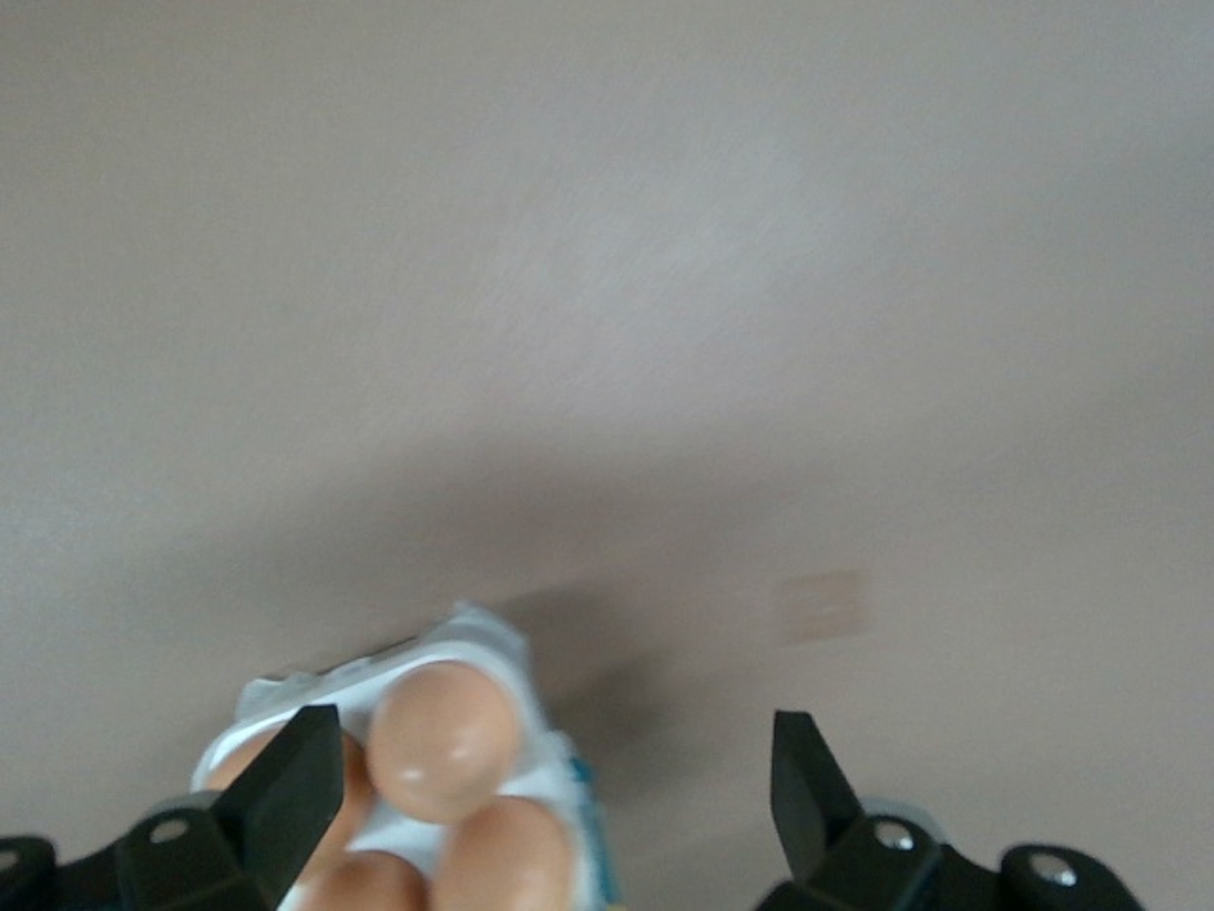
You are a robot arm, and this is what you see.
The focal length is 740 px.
A gripper closing on the orange-brown egg at (x=444, y=739) needs an opening of about 4.0 cm.
